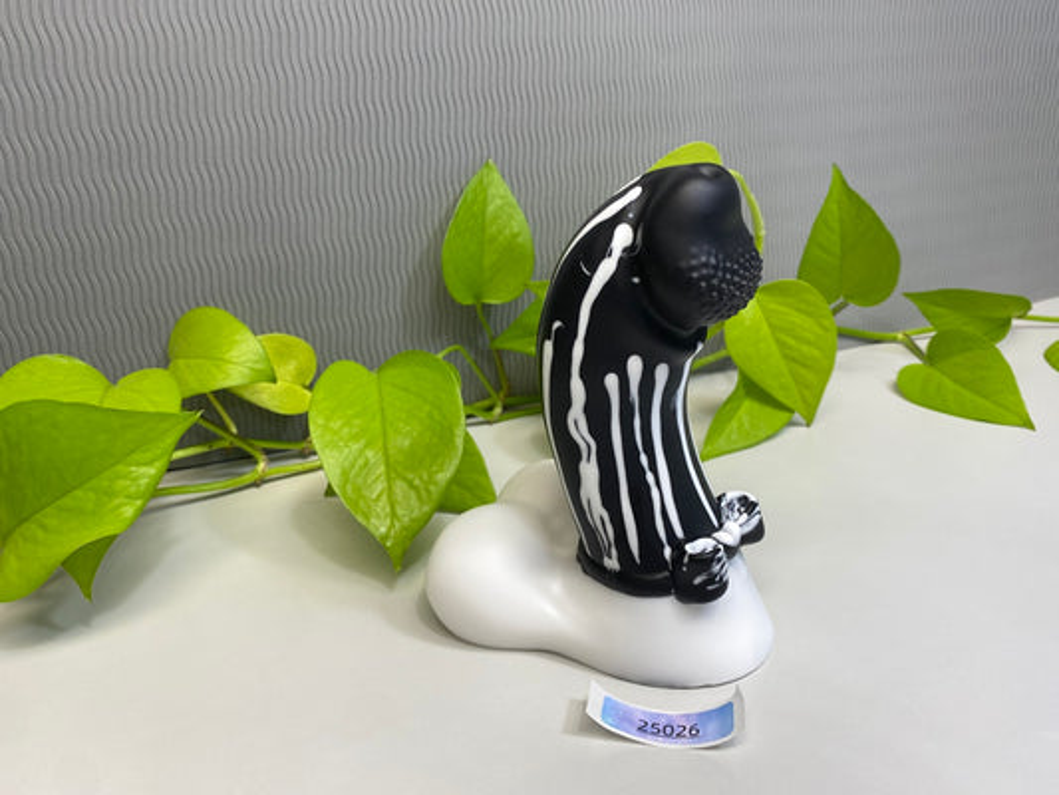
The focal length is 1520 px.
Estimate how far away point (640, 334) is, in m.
0.51
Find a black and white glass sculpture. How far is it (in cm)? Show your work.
Location: (622, 460)
Endpoints: (591, 662), (670, 169)
Span in the image = sqrt((670 - 591)^2 + (662 - 169)^2) = 499 px
Actual span: about 17.3 cm
Distance = focal length * actual span / span in the image = 1520 * 17.3 / 499 = 52.7 cm
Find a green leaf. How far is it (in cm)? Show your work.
Location: (390, 442)
Endpoints: (386, 362), (394, 567)
Span in the image = sqrt((394 - 386)^2 + (567 - 362)^2) = 205 px
Actual span: about 8.0 cm
Distance = focal length * actual span / span in the image = 1520 * 8.0 / 205 = 59.3 cm
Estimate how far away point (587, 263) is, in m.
0.51
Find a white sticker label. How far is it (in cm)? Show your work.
Location: (666, 720)
Endpoints: (585, 710), (740, 726)
Span in the image = sqrt((740 - 585)^2 + (726 - 710)^2) = 156 px
Actual span: about 5.2 cm
Distance = focal length * actual span / span in the image = 1520 * 5.2 / 156 = 50.7 cm
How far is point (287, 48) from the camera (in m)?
0.67
